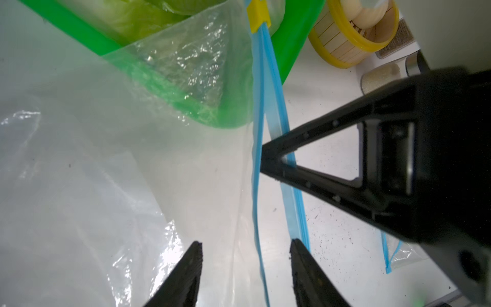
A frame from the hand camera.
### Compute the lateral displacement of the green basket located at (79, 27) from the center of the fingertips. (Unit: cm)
Best guess: 11.8 cm to the left.

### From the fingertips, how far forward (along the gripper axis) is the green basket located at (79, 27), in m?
Estimated 0.085 m.

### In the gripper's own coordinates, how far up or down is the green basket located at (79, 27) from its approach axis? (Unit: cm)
Move 10.6 cm up.

